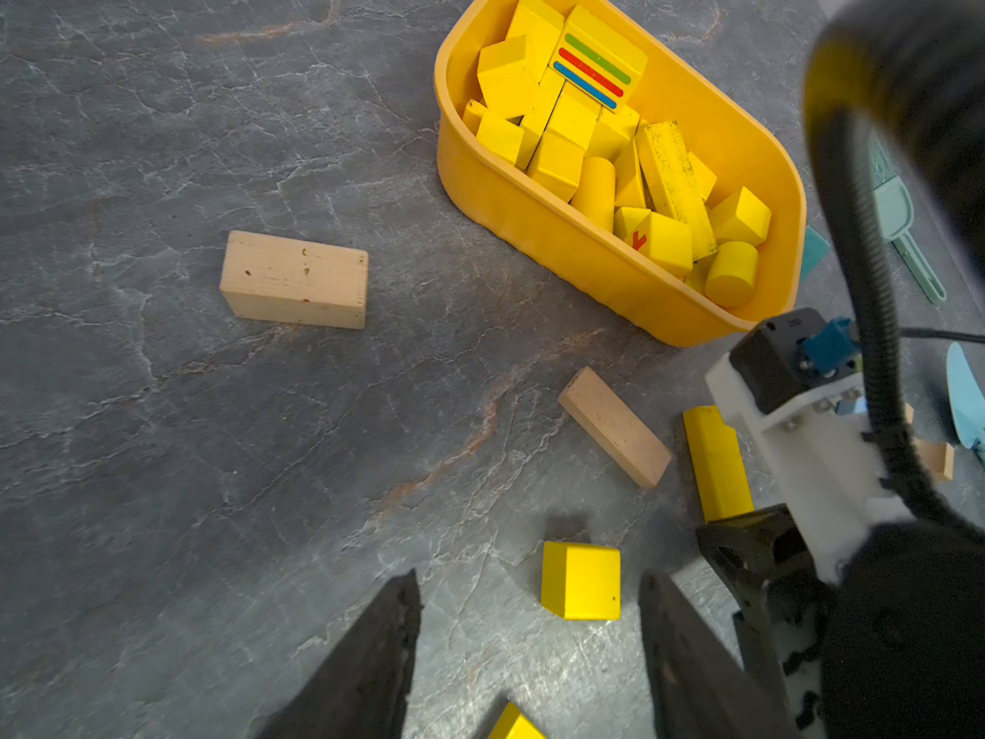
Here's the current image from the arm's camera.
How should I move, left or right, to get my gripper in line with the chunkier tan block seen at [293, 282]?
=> Left
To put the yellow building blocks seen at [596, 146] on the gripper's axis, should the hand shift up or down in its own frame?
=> Up
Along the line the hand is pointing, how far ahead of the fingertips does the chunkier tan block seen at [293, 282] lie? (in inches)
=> 4.9 in
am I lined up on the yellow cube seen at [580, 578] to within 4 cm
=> No
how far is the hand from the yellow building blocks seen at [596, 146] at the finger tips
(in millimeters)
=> 285 mm
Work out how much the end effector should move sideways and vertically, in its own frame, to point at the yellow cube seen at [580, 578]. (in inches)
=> Right by 1.1 in and down by 3.5 in
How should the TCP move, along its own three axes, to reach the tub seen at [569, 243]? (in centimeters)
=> Right by 2.8 cm, up by 3.9 cm and forward by 17.4 cm
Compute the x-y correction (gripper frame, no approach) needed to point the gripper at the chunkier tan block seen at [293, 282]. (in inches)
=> Left by 4.1 in and up by 1.3 in
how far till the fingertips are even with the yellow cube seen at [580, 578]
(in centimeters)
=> 7.2 cm
